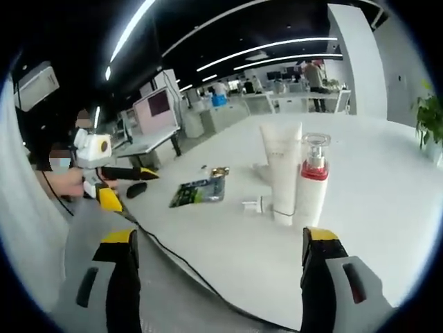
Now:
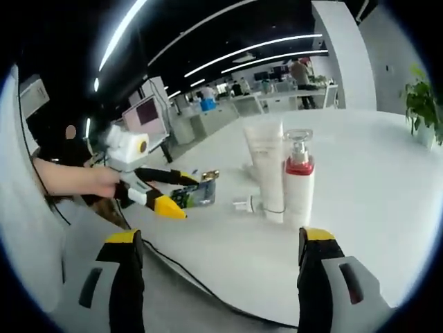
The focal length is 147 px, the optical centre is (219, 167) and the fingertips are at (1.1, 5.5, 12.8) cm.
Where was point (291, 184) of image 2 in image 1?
[304, 188]
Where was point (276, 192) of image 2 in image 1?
[288, 194]
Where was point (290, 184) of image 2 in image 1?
[303, 187]
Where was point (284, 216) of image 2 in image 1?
[294, 218]
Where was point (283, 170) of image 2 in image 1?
[298, 173]
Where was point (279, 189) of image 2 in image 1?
[291, 192]
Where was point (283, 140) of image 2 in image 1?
[301, 143]
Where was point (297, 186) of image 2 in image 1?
[310, 190]
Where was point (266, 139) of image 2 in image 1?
[284, 141]
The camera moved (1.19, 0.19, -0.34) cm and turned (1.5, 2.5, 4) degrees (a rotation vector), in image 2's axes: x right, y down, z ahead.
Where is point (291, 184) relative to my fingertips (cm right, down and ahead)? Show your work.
In image 1: (304, 188)
Lens distortion: too large to triangulate
Depth by eye ≈ 18.2 cm
Right of the camera ≈ 9.7 cm
Down from the camera ≈ 2.4 cm
From the fingertips = (right, down, depth) - fingertips = (9.7, 2.4, 18.2) - (1.1, 5.5, 12.8) = (8.6, -3.1, 5.4) cm
Would the fingertips close on that exact spot? no
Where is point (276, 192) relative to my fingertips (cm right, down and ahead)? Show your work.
In image 1: (288, 194)
Lens distortion: small
Corrected for the turn = (288, 194) rotated by (-1.5, -2.5, -4) degrees = (282, 193)
Disparity in x = 282 - 276 = 6 px, too small to triangulate
Depth by eye ≈ 21.2 cm
Right of the camera ≈ 8.8 cm
Down from the camera ≈ 3.9 cm
From the fingertips = (right, down, depth) - fingertips = (8.8, 3.9, 21.2) - (1.1, 5.5, 12.8) = (7.7, -1.6, 8.4) cm
Would the fingertips close on that exact spot? no
